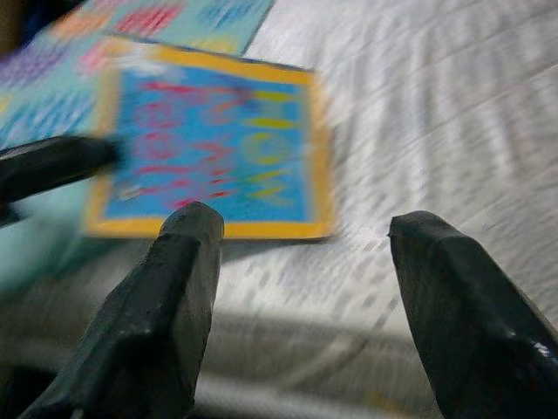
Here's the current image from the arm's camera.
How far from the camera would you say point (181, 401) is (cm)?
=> 6.9 cm, roughly.
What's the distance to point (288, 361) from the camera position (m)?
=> I'd estimate 0.236 m.
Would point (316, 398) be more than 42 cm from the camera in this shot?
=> No.
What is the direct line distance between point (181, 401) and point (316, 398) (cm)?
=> Somewhere around 20.4 cm.
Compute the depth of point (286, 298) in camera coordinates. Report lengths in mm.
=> Its depth is about 245 mm.
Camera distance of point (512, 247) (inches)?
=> Somewhere near 9.7 in.
